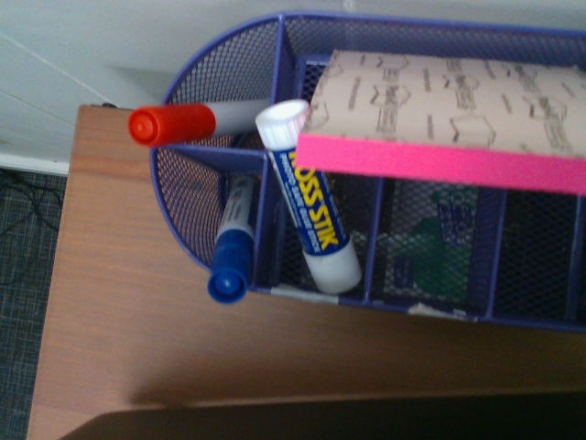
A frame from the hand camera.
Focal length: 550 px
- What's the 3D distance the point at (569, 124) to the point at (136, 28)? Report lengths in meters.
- ~0.207 meters
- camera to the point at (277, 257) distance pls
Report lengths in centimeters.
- ~24.6 centimeters
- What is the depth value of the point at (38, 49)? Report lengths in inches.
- ~13.2 inches
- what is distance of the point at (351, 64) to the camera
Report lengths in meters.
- ~0.219 meters
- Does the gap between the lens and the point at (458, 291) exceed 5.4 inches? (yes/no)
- yes
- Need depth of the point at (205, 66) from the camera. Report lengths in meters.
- ~0.220 meters
